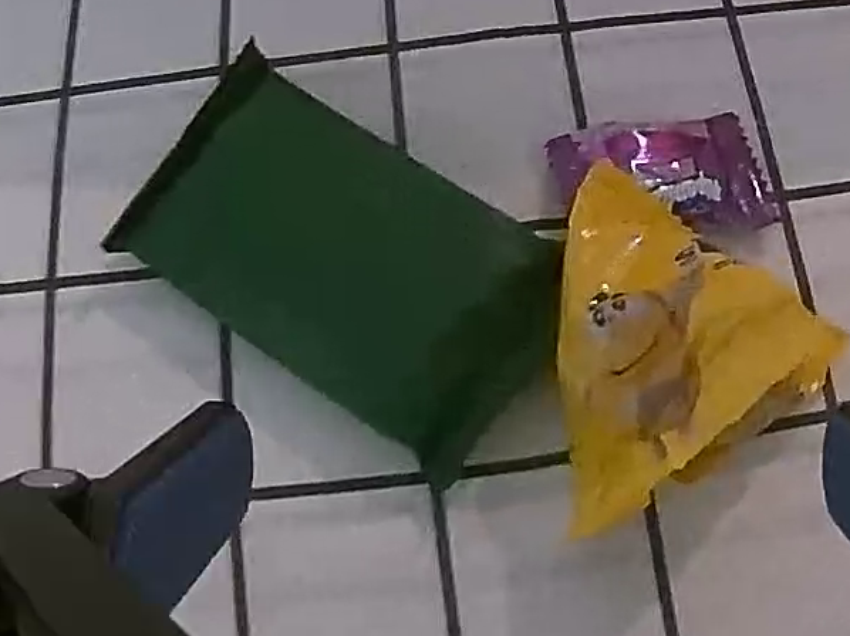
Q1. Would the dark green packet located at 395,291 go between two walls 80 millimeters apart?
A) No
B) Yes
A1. B

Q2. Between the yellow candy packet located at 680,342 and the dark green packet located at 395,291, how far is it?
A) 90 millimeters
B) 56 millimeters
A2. B

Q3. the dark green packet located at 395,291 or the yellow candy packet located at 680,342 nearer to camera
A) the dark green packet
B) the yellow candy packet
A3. B

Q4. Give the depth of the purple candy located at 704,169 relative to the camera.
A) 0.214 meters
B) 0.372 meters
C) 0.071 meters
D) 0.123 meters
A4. A

